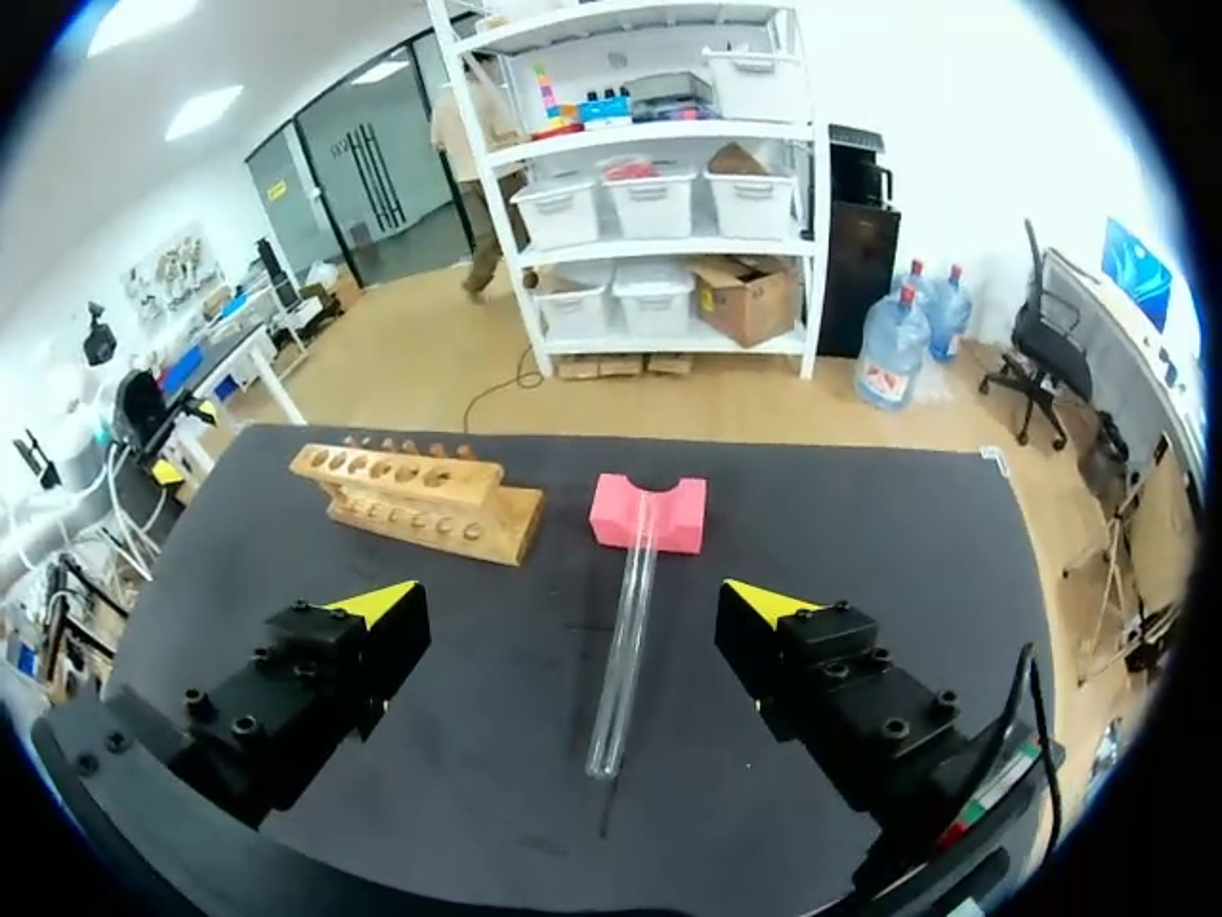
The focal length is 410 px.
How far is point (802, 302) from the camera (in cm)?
138.2
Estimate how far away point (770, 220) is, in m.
1.061
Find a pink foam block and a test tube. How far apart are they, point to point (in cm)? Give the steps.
Pink foam block: pixel (676, 507), depth: about 27.7 cm
Test tube: pixel (613, 717), depth: about 21.2 cm
Offset in the image plane: about 13.6 cm
Depth offset = 27.7 - 21.2 = 6.5 cm
Distance = sqrt(offset in the image plane^2 + depth offset^2) = sqrt(13.6^2 + 6.5^2) = 15.1 cm
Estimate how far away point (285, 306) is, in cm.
285.4
